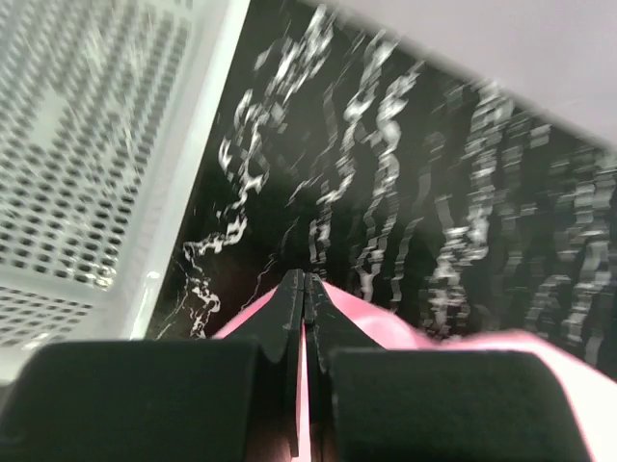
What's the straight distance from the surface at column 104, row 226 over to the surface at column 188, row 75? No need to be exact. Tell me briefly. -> About 0.16 metres.
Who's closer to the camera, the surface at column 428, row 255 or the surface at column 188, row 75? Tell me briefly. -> The surface at column 188, row 75, I think.
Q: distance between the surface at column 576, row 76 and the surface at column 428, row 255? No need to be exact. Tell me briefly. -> Roughly 0.25 metres in a straight line.
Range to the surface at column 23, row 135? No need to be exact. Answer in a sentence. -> The surface at column 23, row 135 sits about 0.31 metres away.
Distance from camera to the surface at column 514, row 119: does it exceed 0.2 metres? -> Yes
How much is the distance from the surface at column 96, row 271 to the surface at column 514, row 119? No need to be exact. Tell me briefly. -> 0.50 metres
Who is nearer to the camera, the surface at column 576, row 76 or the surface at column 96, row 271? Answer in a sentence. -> Pretty sure it's the surface at column 96, row 271.
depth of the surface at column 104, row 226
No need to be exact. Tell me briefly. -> Looks like 0.32 metres.
